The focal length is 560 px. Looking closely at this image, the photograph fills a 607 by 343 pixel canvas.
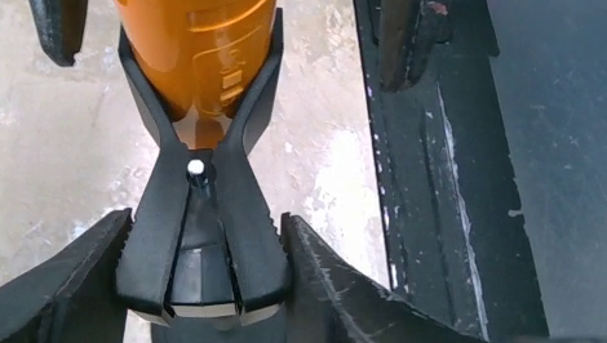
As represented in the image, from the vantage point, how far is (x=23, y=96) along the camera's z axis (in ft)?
1.487

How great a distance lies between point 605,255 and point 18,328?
0.482m

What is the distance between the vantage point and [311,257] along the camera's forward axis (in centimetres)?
11.1

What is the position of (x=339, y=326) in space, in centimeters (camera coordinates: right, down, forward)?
(0.5, 2.2, 8.1)

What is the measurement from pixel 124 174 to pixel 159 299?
34.8cm

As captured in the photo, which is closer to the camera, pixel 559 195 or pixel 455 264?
pixel 455 264

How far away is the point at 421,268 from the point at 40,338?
39.8 cm

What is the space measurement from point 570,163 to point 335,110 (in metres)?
0.199

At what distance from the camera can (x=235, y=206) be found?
0.127 metres

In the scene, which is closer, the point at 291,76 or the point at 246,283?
the point at 246,283

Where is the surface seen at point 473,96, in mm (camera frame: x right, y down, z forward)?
(146, -67, 502)

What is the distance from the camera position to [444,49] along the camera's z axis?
1.686ft

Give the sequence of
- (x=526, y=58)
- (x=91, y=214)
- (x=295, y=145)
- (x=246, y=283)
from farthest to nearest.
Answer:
(x=526, y=58)
(x=295, y=145)
(x=91, y=214)
(x=246, y=283)

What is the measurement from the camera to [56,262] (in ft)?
0.332

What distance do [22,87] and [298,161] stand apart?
250 mm

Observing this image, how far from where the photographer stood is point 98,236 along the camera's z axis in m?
0.118

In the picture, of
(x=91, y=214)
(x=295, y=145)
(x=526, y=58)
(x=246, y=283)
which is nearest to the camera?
(x=246, y=283)

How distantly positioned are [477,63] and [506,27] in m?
0.052

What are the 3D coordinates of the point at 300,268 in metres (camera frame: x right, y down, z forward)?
(-0.001, 0.019, 0.113)

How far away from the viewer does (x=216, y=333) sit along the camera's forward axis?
0.406 m

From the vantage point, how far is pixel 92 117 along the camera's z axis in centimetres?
45.5

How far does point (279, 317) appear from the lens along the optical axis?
0.417 metres

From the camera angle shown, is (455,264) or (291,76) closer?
(455,264)
